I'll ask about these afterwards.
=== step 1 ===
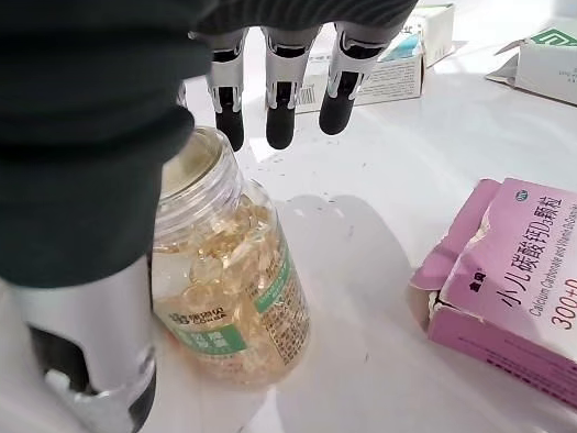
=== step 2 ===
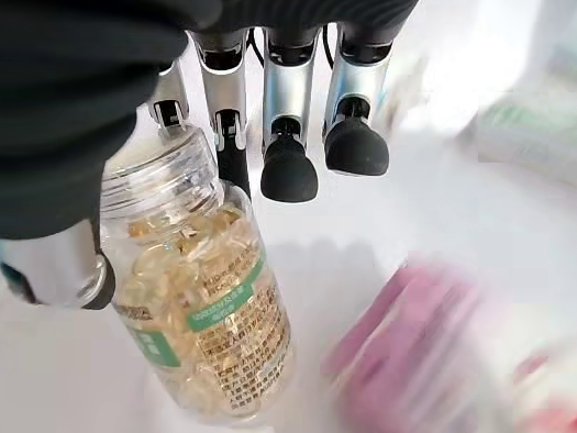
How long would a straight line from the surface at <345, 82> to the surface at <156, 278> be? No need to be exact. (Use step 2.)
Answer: 7 cm
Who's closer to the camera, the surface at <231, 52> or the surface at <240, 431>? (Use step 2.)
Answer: the surface at <231, 52>
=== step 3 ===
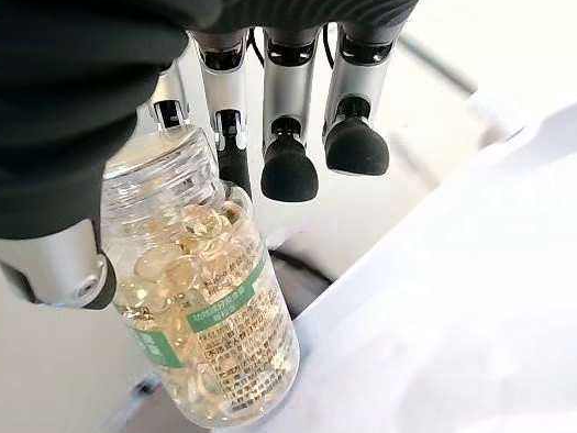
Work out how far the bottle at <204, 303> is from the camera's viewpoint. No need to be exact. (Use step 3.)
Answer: 9 cm
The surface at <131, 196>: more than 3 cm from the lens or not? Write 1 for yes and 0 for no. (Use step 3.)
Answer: 1
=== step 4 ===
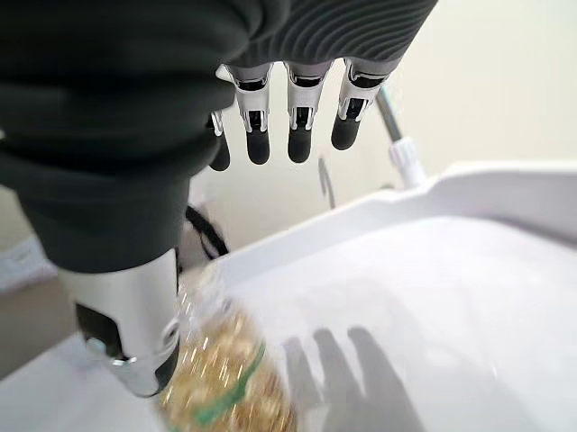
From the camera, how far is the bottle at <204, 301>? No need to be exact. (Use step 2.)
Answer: 8 cm
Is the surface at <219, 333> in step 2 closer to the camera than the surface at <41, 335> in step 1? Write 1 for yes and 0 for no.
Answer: 0
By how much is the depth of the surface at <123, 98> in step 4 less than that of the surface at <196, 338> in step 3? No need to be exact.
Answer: 5 cm
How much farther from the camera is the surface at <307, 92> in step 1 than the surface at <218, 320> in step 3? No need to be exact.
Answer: 20 cm
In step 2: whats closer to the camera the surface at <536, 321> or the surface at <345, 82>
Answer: the surface at <345, 82>
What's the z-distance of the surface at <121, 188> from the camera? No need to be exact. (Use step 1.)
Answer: 5 cm
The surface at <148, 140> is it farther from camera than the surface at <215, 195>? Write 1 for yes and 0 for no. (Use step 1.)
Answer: 0
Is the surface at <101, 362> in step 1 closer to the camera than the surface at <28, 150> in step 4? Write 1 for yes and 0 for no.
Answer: 0
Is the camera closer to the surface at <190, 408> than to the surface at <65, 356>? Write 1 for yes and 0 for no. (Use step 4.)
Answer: 1
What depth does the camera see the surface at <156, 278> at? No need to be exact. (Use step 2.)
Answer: 8 cm
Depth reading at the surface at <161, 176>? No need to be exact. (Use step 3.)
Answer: 8 cm
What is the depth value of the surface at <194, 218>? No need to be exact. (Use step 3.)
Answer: 9 cm
